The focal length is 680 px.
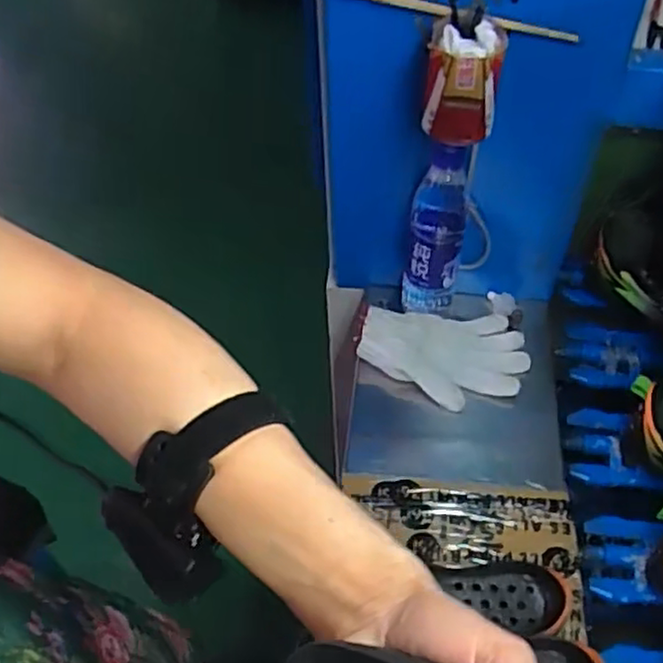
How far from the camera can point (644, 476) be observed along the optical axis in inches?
28.60

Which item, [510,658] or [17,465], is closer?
[510,658]

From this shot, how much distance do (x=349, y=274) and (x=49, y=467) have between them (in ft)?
1.499

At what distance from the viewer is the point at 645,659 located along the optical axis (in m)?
0.582

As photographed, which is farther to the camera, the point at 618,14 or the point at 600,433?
the point at 600,433

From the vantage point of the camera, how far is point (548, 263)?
0.828 m

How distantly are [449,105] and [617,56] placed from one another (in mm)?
167

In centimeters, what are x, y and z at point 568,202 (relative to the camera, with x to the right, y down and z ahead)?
(27.0, -14.2, 77.4)

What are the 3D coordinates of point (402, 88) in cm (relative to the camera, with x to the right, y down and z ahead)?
(7.4, -23.5, 70.8)

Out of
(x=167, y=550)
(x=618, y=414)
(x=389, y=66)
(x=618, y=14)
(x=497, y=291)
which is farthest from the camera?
(x=497, y=291)

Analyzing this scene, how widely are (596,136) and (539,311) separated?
30.0 cm

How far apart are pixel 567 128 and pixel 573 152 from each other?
3.0 cm

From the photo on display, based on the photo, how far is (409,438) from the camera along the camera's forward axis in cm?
111.5

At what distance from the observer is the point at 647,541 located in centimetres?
66.3

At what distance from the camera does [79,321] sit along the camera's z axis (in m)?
0.334

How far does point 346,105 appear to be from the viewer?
2.441 ft

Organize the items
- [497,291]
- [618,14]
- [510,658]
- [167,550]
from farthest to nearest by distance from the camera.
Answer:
[497,291] > [618,14] > [167,550] > [510,658]

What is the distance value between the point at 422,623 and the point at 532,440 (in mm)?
833

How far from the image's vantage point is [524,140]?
2.418 ft

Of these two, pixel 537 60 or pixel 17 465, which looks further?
pixel 17 465

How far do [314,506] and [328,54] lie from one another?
1.714 ft

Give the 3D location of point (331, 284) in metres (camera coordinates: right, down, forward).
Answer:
(0.003, -0.057, 0.901)

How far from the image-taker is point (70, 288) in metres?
0.343
